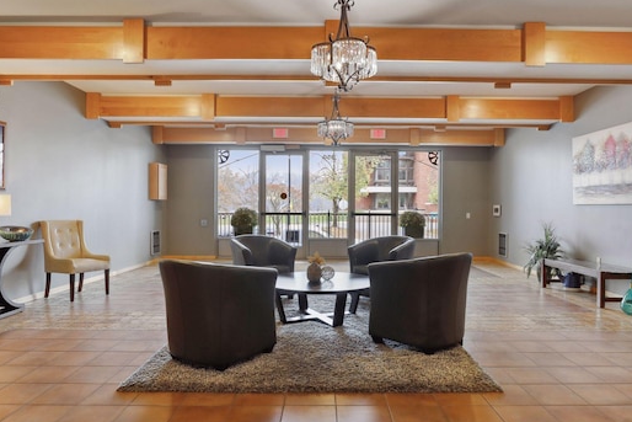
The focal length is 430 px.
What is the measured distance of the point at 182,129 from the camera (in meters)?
8.64

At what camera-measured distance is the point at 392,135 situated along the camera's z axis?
8.55m

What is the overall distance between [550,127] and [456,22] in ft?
13.4

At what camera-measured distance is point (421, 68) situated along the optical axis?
4.26 metres

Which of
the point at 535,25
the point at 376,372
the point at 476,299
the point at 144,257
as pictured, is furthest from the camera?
the point at 144,257

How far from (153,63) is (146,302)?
2713mm

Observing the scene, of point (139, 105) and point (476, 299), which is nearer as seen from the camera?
point (476, 299)

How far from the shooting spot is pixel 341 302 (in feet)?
13.1

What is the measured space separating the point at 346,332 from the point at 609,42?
136 inches

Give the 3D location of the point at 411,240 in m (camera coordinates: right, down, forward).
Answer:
(1.13, 0.35, 5.16)

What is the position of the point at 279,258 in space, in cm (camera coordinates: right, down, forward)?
(-45, 60, 537)

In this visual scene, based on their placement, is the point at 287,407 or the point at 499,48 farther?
the point at 499,48

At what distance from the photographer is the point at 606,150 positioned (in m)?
5.48

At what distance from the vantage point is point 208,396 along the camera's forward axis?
2595mm

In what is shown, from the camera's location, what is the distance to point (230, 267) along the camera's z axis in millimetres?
2892

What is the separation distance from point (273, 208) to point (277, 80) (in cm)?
477

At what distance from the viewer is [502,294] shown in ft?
18.7

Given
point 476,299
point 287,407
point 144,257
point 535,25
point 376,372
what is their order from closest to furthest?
point 287,407 < point 376,372 < point 535,25 < point 476,299 < point 144,257

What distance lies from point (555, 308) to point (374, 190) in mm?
4842

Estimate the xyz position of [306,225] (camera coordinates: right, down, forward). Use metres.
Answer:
(-0.20, 0.32, 9.24)

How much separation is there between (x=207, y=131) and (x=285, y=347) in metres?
6.19

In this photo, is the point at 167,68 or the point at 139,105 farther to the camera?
the point at 139,105

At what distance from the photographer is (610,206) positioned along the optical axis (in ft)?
18.0
